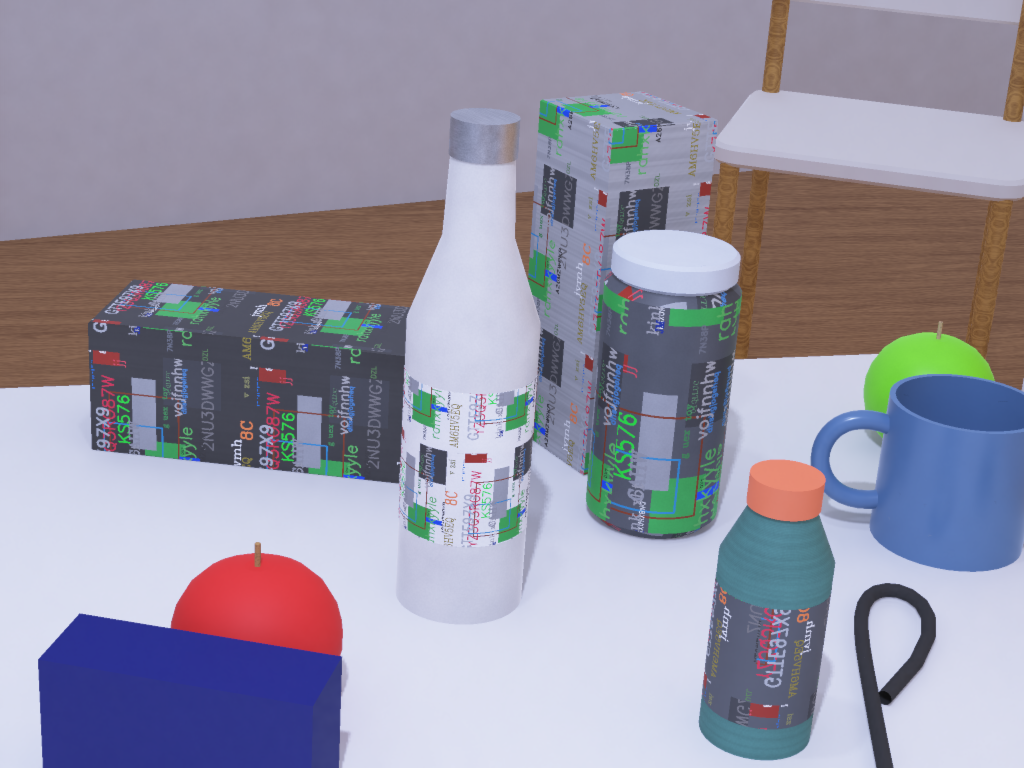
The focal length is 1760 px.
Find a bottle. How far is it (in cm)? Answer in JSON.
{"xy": [769, 617], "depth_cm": 70.0}
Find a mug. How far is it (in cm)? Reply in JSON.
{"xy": [941, 471], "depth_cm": 87.7}
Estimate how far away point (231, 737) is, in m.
0.652
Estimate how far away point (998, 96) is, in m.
4.487
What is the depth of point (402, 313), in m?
0.977
